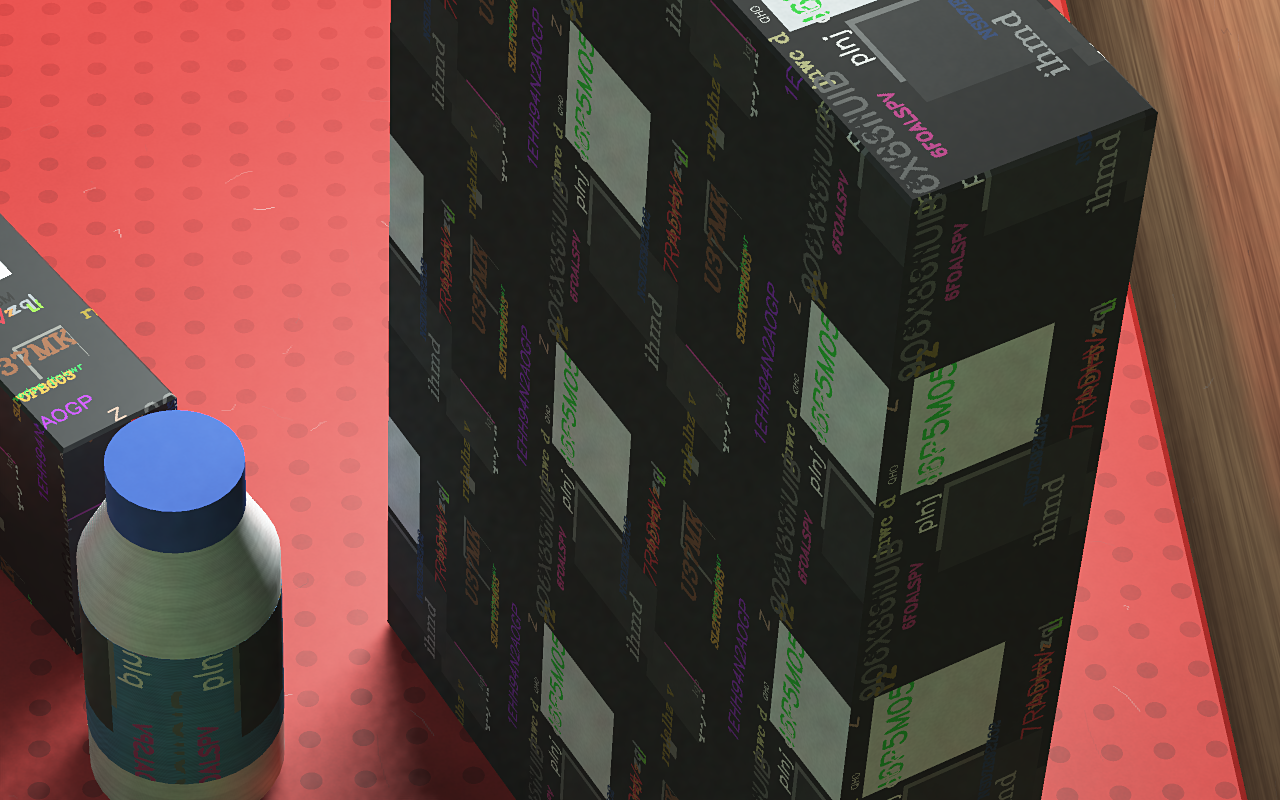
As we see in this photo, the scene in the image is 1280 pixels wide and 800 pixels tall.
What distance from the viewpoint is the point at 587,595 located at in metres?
0.928

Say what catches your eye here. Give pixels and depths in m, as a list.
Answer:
- bottle [181, 618]: 0.954 m

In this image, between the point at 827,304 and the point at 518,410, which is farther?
the point at 518,410

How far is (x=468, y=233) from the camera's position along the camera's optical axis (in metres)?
0.917

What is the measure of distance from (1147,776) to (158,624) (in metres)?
0.234

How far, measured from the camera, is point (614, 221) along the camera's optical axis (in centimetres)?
84.9

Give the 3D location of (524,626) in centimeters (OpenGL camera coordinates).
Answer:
(-2.5, -4.9, -96.7)

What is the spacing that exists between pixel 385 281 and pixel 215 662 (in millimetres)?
187

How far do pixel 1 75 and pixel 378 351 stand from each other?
0.470 ft

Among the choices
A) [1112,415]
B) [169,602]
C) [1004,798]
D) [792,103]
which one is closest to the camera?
[792,103]

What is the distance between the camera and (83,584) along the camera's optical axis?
963 mm

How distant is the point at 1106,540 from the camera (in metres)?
1.076

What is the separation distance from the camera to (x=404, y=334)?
97.0 centimetres

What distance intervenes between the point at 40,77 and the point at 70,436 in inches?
8.32

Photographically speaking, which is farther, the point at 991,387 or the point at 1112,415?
the point at 1112,415

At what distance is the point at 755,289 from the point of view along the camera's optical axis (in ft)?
2.637

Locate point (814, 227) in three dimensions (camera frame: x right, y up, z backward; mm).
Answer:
(30, 30, -774)

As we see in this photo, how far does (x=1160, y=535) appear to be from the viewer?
1078 millimetres
